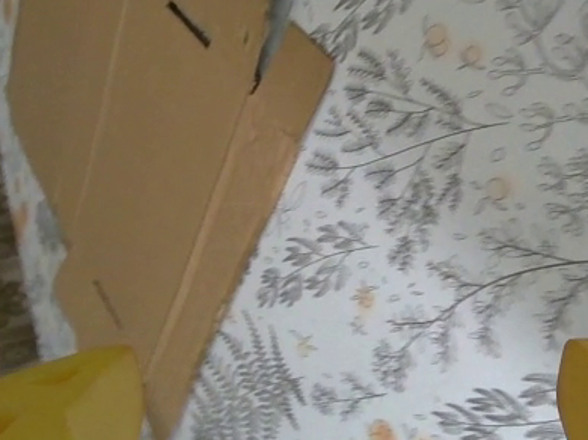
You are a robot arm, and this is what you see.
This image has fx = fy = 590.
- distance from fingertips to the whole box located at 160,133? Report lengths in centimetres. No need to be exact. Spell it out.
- thirty-six centimetres
